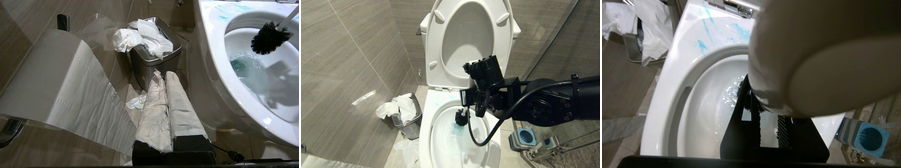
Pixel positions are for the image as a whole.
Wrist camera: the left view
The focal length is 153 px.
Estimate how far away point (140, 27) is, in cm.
62.6
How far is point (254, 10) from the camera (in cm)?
50.0
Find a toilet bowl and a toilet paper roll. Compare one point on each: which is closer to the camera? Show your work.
Toilet bowl: pixel (210, 46), depth ≈ 43.1 cm
Toilet paper roll: pixel (46, 77), depth ≈ 14.9 cm
Compare the depths: 14.9 < 43.1
Answer: toilet paper roll
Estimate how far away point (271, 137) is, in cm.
32.3
